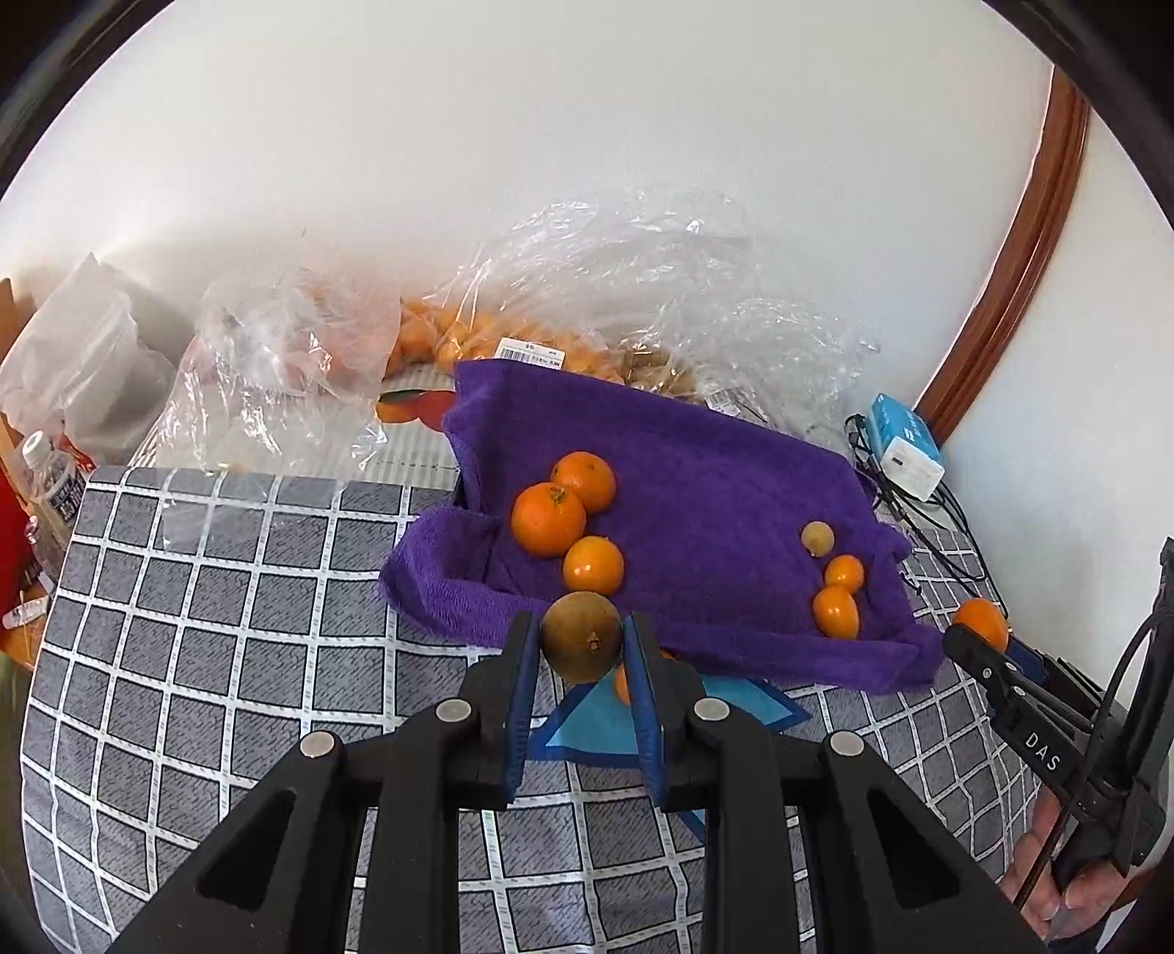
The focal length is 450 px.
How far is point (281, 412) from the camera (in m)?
0.24
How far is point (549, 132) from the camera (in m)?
0.29
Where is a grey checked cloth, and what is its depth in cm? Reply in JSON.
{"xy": [221, 621], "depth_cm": 17.8}
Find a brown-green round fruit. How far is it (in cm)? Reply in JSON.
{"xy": [580, 624], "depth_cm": 11.2}
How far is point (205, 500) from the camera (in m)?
0.21
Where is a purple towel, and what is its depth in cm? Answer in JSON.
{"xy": [715, 498], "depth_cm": 33.4}
